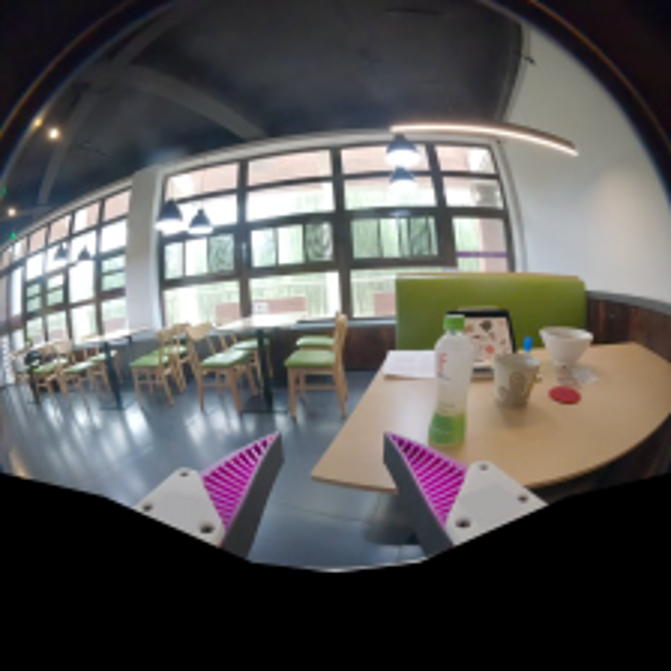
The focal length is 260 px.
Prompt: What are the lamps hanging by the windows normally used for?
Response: Lighting the room

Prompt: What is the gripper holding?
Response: Nothing, it's empty

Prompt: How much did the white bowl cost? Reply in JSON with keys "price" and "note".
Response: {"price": null, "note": "The photo can't show what the bowl cost."}

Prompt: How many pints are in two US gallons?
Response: 16 pints

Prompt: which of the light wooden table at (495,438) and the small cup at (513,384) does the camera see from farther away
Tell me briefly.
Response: Looks like the small cup.

